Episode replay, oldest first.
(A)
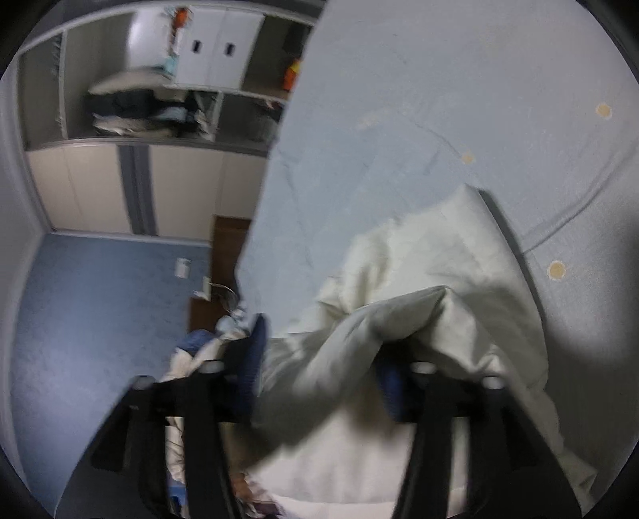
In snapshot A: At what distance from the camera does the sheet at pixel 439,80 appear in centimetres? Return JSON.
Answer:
{"answer_cm": 17.6}
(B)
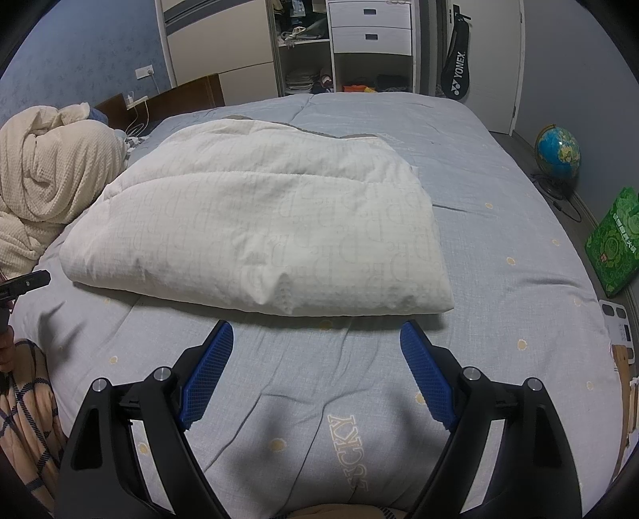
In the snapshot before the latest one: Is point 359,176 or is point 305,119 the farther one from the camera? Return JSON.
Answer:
{"answer": "point 305,119"}
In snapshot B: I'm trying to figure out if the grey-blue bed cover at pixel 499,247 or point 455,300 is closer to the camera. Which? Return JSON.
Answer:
{"answer": "point 455,300"}
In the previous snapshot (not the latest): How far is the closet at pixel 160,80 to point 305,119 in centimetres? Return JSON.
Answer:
{"answer_cm": 108.1}
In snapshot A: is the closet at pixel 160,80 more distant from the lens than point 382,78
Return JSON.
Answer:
{"answer": true}
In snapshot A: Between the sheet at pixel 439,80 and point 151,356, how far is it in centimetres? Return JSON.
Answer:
{"answer_cm": 188.5}
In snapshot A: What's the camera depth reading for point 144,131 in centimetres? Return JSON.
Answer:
{"answer_cm": 106.1}
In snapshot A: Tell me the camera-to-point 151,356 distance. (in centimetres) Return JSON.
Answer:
{"answer_cm": 130.9}
